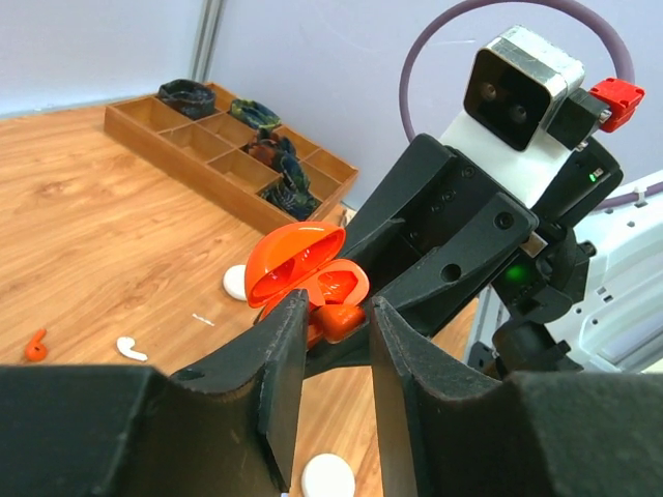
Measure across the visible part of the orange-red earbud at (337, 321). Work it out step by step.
Physical span ≈ 1.3 cm
Opposite edges: (337, 304), (337, 341)
Span in the image = 341 - 304 = 37 px
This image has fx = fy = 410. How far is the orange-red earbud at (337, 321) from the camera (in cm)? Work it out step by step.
Distance = focal length * physical span / span in the image = 410 * 1.3 / 37 = 14.4 cm
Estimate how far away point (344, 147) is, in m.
0.805
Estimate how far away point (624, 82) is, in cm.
18.0
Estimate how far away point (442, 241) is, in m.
0.206
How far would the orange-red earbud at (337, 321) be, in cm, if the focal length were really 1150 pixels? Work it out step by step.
Distance = focal length * physical span / span in the image = 1150 * 1.3 / 37 = 40.4 cm
